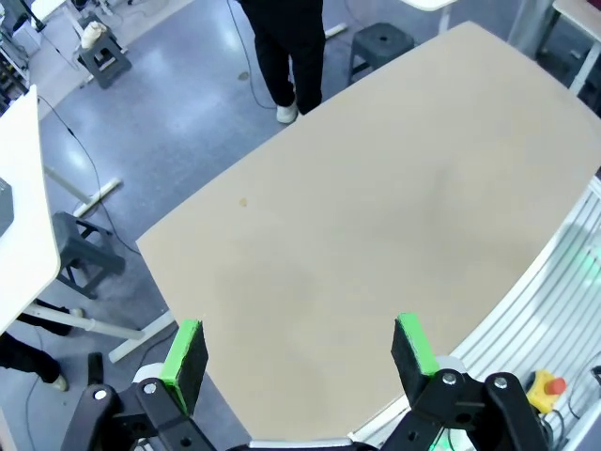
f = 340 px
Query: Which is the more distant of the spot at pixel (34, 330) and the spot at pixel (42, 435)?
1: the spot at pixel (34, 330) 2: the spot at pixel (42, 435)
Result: 1
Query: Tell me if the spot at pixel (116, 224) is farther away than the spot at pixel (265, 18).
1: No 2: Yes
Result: 2
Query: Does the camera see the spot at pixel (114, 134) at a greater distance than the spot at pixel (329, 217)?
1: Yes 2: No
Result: 1
